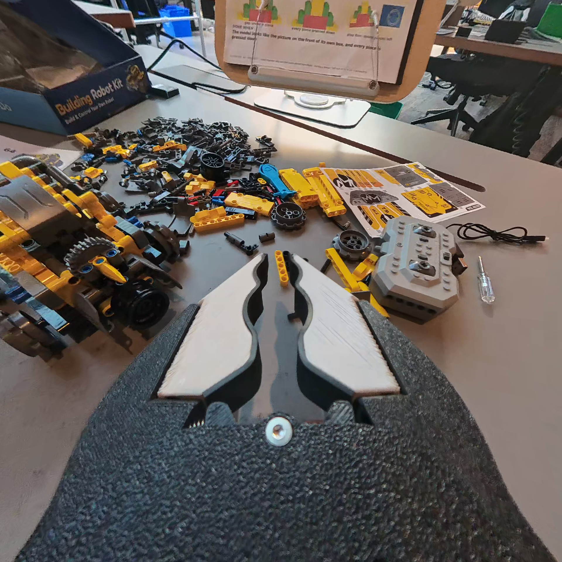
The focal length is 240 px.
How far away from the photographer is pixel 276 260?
228mm

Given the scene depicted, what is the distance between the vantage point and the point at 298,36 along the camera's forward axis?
0.369 m

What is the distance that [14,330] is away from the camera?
14.5 cm

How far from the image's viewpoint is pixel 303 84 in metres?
0.385

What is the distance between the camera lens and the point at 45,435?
14.3cm

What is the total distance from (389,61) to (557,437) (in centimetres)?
49.0

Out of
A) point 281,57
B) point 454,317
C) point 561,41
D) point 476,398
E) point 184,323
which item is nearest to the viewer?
point 184,323

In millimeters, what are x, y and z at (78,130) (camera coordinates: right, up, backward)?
(-325, 242, -378)

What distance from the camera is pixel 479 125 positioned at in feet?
5.305

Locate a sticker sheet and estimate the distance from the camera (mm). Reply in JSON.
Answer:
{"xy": [404, 191], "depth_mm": 324}

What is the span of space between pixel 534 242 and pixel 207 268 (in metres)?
0.370

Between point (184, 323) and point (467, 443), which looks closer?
point (467, 443)

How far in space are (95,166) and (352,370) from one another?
41.3 cm

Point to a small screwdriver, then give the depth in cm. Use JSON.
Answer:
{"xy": [485, 284], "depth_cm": 22.4}

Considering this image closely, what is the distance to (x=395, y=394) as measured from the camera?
6.4 centimetres

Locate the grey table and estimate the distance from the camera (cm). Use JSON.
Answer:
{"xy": [468, 351], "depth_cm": 18.9}

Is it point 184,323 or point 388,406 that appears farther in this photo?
point 184,323

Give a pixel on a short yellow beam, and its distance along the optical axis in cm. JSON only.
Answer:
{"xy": [281, 267], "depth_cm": 22.8}

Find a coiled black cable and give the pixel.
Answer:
(495, 234)

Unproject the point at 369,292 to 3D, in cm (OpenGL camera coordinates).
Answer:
(7.5, -1.0, -19.9)

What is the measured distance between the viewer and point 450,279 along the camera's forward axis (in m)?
0.189

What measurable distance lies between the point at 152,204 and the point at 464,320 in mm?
342

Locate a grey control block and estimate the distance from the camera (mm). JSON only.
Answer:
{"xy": [416, 267], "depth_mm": 190}
